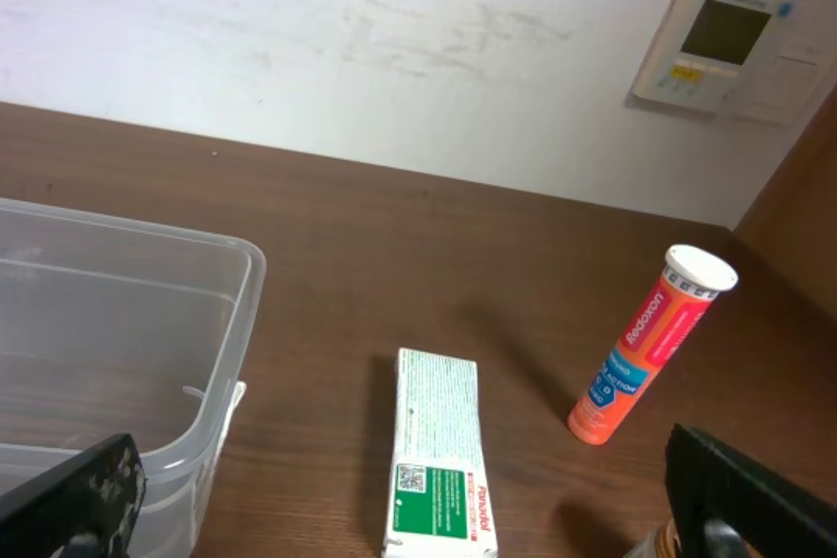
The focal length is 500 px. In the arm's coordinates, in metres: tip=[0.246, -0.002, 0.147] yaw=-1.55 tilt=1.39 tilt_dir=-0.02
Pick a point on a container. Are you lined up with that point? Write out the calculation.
Container: pixel (699, 276)
Spot straight below the gripper: below the picture
Error right in the picture ~ 0.163 m
Error up in the picture ~ 0.143 m
Picture right, in the arm's axes = (cos(yaw), sin(yaw)) = (cos(-1.55), sin(-1.55)) = (0.021, -1.000)
Picture up, in the arm's axes = (-sin(yaw), cos(yaw)) = (1.000, 0.021)
Move = error right * picture right + error up * picture up = 0.163 * (0.021, -1.000) + 0.143 * (1.000, 0.021) = (0.146, -0.160) m
Target = tip + move = (0.246, -0.002) + (0.146, -0.160) = (0.392, -0.162) m
Distance to move = sqrt(0.146**2 + (-0.160)**2) = 0.217 m
Lined up (within 0.02 m)? 0.217 >= 0.02, so no
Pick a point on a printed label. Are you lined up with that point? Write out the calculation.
Printed label: pixel (657, 301)
Spot straight below the gripper: below the picture
Error right in the picture ~ 0.157 m
Error up in the picture ~ 0.151 m
Picture right, in the arm's axes = (cos(yaw), sin(yaw)) = (cos(-1.55), sin(-1.55)) = (0.021, -1.000)
Picture up, in the arm's axes = (-sin(yaw), cos(yaw)) = (1.000, 0.021)
Move = error right * picture right + error up * picture up = 0.157 * (0.021, -1.000) + 0.151 * (1.000, 0.021) = (0.154, -0.154) m
Target = tip + move = (0.246, -0.002) + (0.154, -0.154) = (0.400, -0.156) m
Distance to move = sqrt(0.154**2 + (-0.154)**2) = 0.218 m
Lined up (within 0.02 m)? 0.218 >= 0.02, so no
